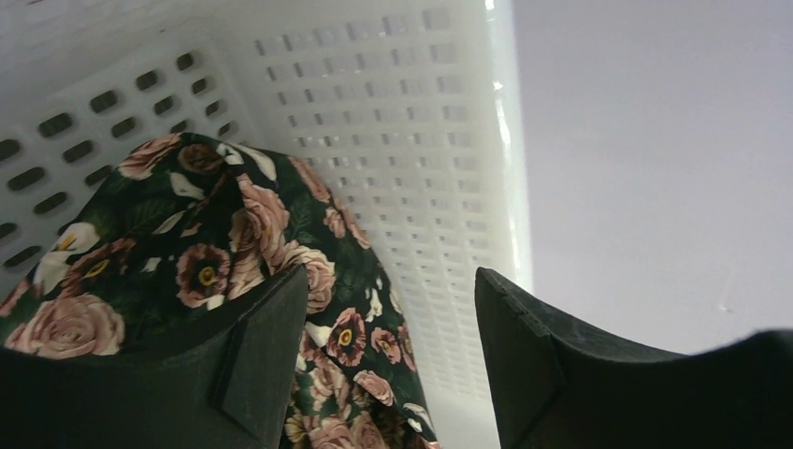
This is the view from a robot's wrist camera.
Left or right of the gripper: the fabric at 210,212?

Left.

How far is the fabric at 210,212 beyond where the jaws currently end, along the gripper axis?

Approx. 1.6 cm.

